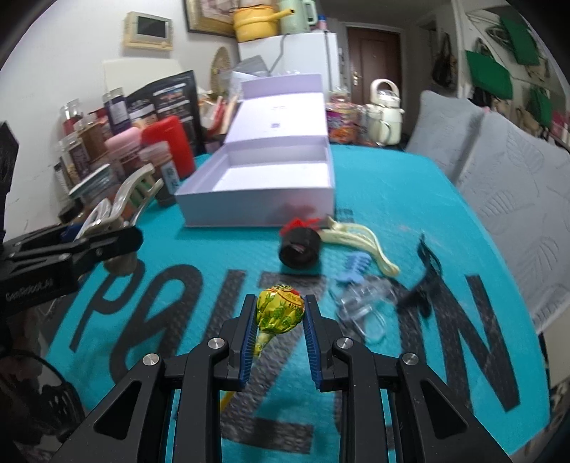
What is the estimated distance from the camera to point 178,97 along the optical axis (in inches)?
17.07

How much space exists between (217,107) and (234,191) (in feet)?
1.35

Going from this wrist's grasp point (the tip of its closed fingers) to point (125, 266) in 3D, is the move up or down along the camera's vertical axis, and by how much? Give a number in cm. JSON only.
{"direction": "up", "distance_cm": 1.9}

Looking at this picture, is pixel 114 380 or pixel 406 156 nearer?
pixel 114 380

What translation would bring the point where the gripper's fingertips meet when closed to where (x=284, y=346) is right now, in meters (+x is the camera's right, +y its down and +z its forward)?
(0.003, 0.052, 0.044)

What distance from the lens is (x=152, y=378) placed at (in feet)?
0.17

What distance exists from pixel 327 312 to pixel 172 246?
8.96 inches

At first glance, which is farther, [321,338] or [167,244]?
[167,244]

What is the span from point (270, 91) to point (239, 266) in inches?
20.49

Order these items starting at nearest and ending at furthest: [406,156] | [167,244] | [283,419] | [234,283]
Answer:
[283,419] < [234,283] < [167,244] < [406,156]

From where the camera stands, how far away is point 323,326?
0.09m

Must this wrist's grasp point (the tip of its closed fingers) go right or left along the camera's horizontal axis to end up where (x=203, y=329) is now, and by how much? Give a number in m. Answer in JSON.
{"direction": "left", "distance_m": 0.075}

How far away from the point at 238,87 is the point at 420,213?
2.135 feet

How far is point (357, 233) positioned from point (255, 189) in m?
0.13

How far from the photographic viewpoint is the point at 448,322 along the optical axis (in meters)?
0.16

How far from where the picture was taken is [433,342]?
149 millimetres

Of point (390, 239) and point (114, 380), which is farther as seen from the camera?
point (390, 239)

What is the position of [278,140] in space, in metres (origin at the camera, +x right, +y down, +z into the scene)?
(-0.003, -0.212, 0.422)

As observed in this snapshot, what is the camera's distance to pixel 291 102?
18.77 inches

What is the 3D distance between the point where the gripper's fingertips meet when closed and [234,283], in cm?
11.3

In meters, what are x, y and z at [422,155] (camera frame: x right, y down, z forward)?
(0.564, -0.347, 0.684)

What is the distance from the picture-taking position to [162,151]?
321 mm

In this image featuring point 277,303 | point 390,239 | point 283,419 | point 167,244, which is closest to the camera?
point 277,303

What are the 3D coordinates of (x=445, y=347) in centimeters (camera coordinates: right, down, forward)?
(15.2, 9.5, 14.2)

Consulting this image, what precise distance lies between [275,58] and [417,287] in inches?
45.98

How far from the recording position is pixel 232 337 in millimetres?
81

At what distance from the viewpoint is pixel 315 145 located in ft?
1.37
